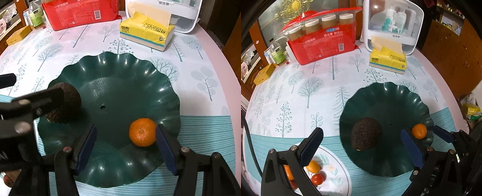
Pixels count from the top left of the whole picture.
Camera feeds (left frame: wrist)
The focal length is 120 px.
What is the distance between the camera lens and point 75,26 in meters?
0.375

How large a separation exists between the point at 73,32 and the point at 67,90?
1.025ft

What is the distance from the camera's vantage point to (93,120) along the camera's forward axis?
0.182 metres

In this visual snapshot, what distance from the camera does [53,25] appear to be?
13.69 inches

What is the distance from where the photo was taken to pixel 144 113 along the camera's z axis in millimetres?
183

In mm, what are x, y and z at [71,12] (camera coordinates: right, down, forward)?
(-179, -305, 310)

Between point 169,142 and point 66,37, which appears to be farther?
point 66,37

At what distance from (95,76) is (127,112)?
9.8 centimetres

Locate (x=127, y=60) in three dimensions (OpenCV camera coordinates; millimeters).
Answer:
(14, -73, 224)

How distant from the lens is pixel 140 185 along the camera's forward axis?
0.133 meters

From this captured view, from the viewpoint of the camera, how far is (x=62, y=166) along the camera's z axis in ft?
0.190

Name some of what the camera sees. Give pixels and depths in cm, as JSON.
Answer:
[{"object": "dark avocado", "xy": [68, 111], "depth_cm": 15.6}, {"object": "small tangerine", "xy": [142, 132], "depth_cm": 14.0}, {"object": "yellow tissue pack", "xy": [144, 31], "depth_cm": 24.9}, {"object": "dark green scalloped bowl", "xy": [125, 67], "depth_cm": 22.4}]

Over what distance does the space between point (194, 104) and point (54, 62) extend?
346 millimetres

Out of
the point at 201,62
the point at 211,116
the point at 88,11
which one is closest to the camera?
the point at 211,116

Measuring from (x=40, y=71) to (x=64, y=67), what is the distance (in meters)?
0.113

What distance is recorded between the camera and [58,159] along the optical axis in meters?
0.063

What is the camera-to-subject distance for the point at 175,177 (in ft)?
0.437

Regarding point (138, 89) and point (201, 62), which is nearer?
point (138, 89)
